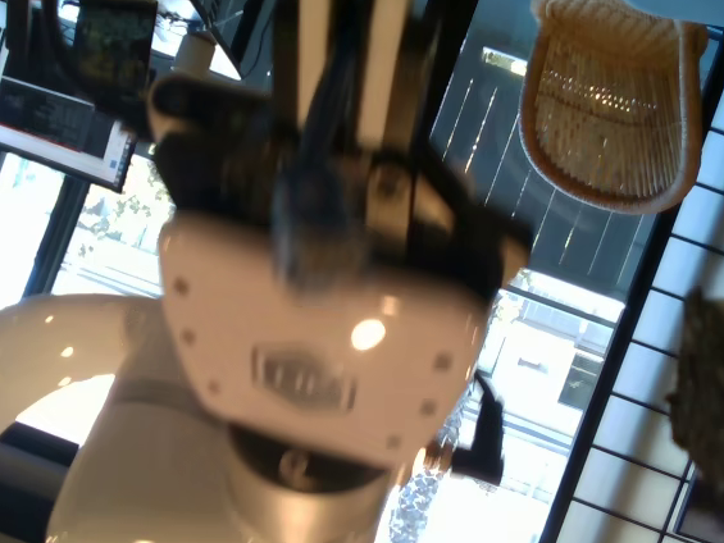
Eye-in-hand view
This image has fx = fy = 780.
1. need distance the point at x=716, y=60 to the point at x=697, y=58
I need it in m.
Straight line: 0.33 meters.
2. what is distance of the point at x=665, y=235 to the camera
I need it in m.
About 2.27 meters from the camera.
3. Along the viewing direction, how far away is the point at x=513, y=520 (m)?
It's 2.85 meters away.
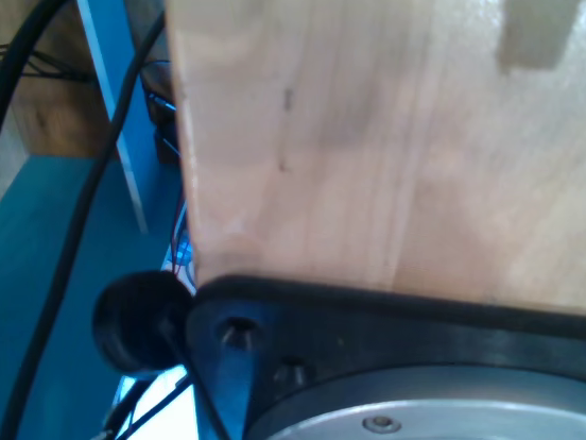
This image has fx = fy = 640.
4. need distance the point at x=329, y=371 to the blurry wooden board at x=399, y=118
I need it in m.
Straight line: 0.07 meters.
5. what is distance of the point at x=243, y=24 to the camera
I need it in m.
About 0.10 meters from the camera.
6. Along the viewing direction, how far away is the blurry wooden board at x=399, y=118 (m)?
It's 0.11 meters away.
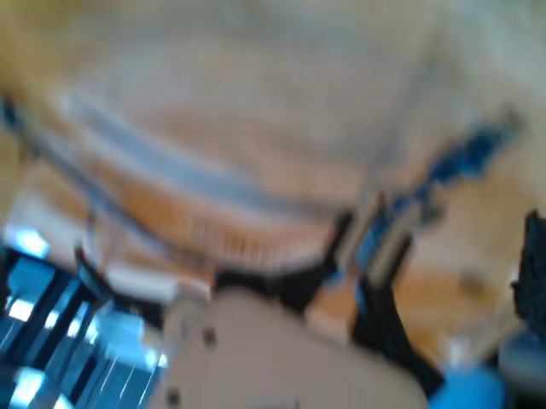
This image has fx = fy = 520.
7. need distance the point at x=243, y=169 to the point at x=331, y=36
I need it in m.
Straight line: 0.14 meters.
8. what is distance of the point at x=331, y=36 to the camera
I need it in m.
About 0.28 meters from the camera.
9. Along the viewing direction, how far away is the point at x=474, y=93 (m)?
It's 0.29 meters away.
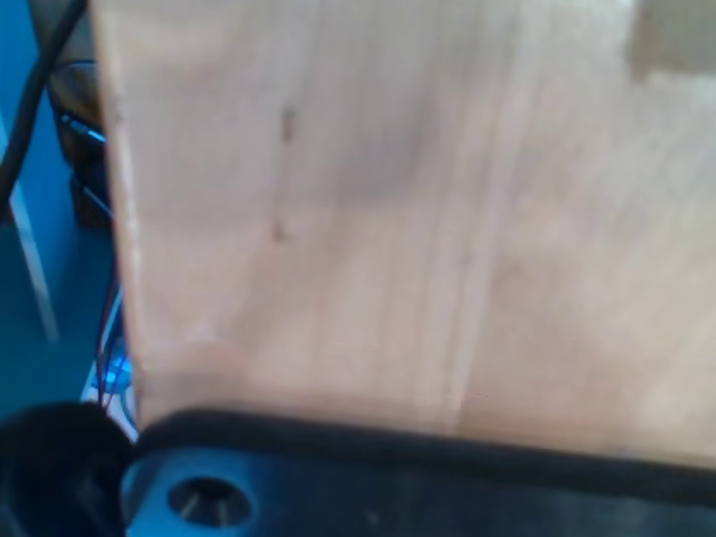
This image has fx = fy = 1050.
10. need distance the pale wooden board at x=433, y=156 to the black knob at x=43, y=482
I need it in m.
Straight line: 0.08 meters.
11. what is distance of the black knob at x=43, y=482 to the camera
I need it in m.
About 0.16 meters from the camera.
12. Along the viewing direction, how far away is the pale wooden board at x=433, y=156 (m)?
It's 0.11 meters away.
